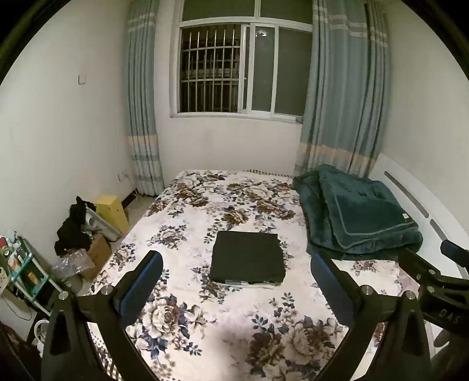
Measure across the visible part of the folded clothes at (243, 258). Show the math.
True size ~ 34.7 cm
Endpoints: (211, 257), (284, 261)
Size in pixels = sqrt((284 - 211)**2 + (261 - 257)**2) = 73 px
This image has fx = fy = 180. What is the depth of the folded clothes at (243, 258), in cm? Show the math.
Depth = focal length * true size / size in pixels = 180 * 34.7 / 73 = 85.6 cm
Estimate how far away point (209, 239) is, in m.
1.049
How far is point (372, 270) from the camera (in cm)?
82.8
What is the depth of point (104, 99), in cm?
134.5
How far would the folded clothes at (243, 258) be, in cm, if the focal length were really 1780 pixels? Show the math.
Depth = focal length * true size / size in pixels = 1780 * 34.7 / 73 = 846.1 cm
